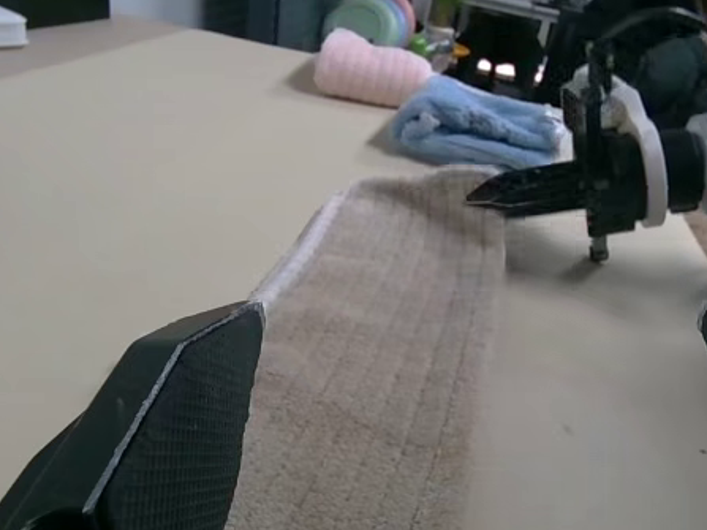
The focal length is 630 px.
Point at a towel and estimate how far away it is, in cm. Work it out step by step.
Position in the image: (449, 122)
Edges: (402, 108), (556, 154)
Size in the image = sqrt((556 - 402)^2 + (154 - 108)^2) = 161 px
Physical size: about 13.5 cm
Depth = focal length * physical size / size in the image = 630 * 13.5 / 161 = 52.8 cm
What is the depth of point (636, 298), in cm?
37.2
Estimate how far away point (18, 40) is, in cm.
60.0
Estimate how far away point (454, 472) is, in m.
0.220
